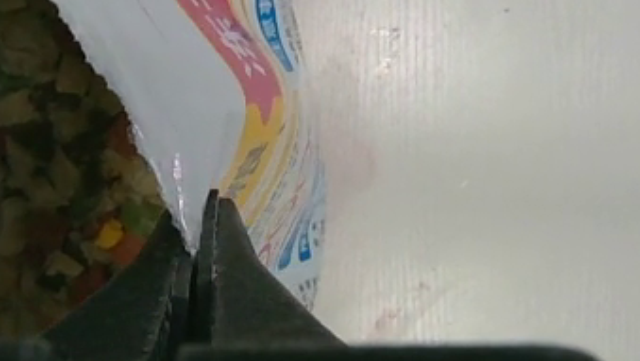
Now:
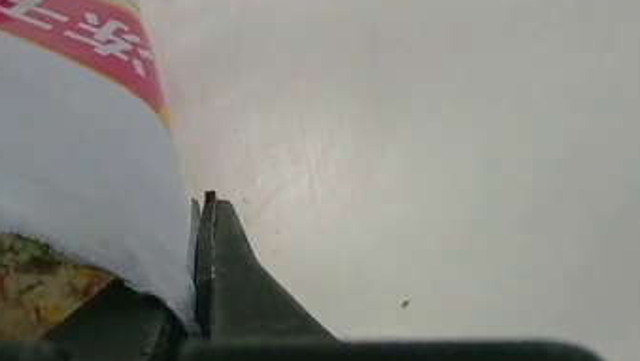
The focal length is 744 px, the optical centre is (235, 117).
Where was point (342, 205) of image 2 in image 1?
[517, 316]
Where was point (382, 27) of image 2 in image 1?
[581, 141]
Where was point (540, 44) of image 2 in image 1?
out of view
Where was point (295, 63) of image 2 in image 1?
[490, 162]
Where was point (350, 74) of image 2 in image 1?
[543, 183]
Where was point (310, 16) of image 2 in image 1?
[511, 119]
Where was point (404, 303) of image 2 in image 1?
out of view
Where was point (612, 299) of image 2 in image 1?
out of view
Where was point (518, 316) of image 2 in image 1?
out of view
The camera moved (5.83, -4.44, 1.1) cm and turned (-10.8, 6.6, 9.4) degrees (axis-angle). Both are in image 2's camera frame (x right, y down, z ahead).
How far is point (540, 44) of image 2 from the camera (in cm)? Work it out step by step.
Match in image 1: out of view, so can't triangulate
Depth ≈ 44.6 cm
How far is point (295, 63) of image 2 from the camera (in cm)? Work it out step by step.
Match in image 1: (490, 162)
Lens distortion: small
Without the rotation = (490, 162) rotated by (10.8, -6.6, -9.4) degrees = (392, -12)
Shift in x = 392 - 295 = 97 px
Pixels from centre = 392 - 235 = 157 px
Depth = (focal length × move right - pixels from centre × move ahead) / shift = (744 × 5.83 - 157 × 1.1) / 97 = (4337.52 - 172.7) / 97 = 4164.82 / 97 = 42.9 cm
